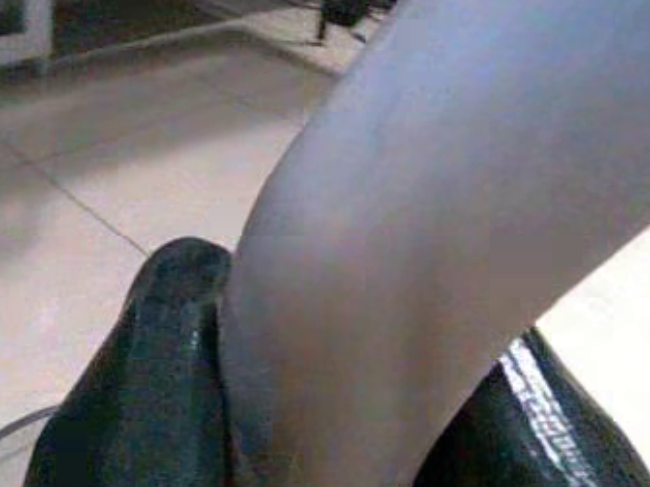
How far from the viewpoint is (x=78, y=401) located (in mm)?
58

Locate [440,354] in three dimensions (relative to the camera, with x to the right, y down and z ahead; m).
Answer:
(0.008, 0.008, 0.059)

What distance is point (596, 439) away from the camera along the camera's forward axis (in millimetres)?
61

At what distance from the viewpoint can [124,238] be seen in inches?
44.80

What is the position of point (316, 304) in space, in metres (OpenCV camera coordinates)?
(-0.001, 0.004, 0.058)

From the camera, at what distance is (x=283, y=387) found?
62 millimetres

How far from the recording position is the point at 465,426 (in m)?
0.064

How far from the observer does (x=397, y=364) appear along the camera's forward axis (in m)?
0.059

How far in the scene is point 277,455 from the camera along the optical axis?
2.55 inches

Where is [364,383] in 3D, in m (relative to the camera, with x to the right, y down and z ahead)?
(0.003, 0.010, 0.060)

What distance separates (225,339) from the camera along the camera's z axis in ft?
0.213

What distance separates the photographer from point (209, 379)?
0.063m
